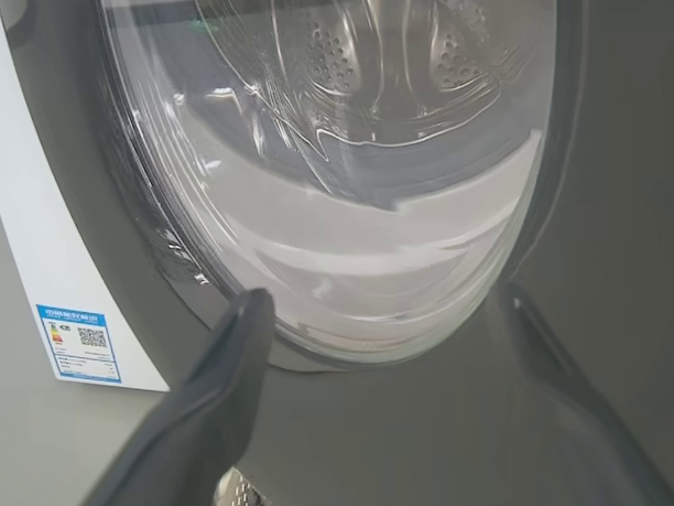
The spot at pixel 14,187 is it farther from camera than the spot at pixel 104,353? Yes or no?
Answer: no
How far is the spot at pixel 55,404 located from the spot at pixel 14,187?
Answer: 26.7 cm
How far away does the spot at pixel 15,204 sit from the point where this was shot?
Answer: 47.3 cm
Can you tell how far the spot at pixel 51,236 is from the camera?
Answer: 49.0 cm
So how far away from us is the spot at pixel 55,404 in this picture?
Answer: 62.0 cm
Using depth, how far is the spot at pixel 51,236 from the spot at pixel 15,204?
Answer: 3.7 cm
